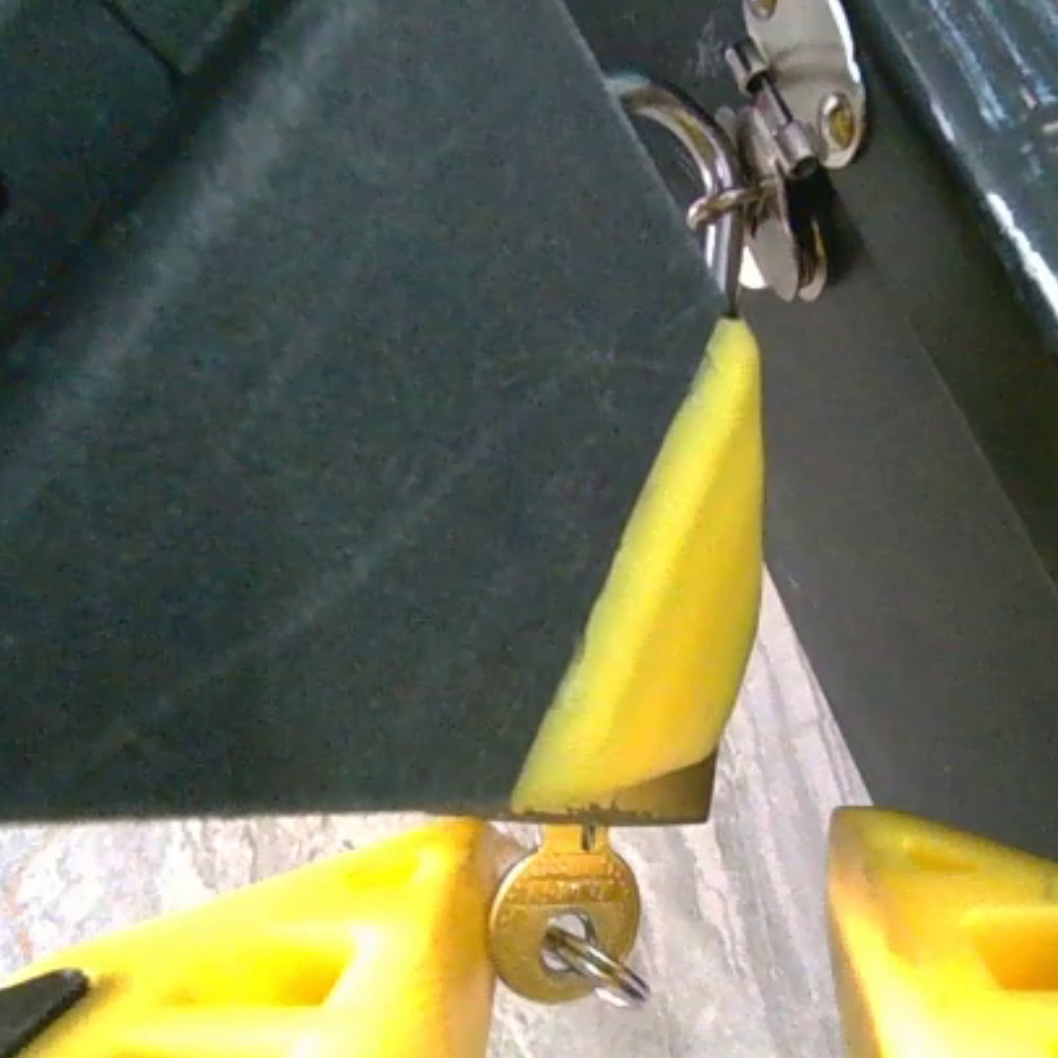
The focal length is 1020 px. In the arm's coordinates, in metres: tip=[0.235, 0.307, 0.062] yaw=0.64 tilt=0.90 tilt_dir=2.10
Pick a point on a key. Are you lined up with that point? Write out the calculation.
Key: pixel (562, 911)
Where the gripper would land, going straight down: (624, 895)
Offset right in the image ≈ -0.009 m
Offset up in the image ≈ -0.004 m
Image right, in the arm's axes = (cos(yaw), sin(yaw)) = (cos(0.64), sin(0.64)) = (0.802, 0.597)
Image up, in the arm's axes = (-sin(yaw), cos(yaw)) = (-0.597, 0.802)
Move = offset right × image right + offset up × image up = -0.009 × (0.802, 0.597) + (-0.004) × (-0.597, 0.802) = (-0.005, -0.009) m
Goal = tip + move = (0.235, 0.307) + (-0.005, -0.009) = (0.230, 0.298) m
Distance to move = √((-0.005)² + (-0.009)²) = 0.010 m
Lined up (within 0.02 m)? 0.010 < 0.02, so yes
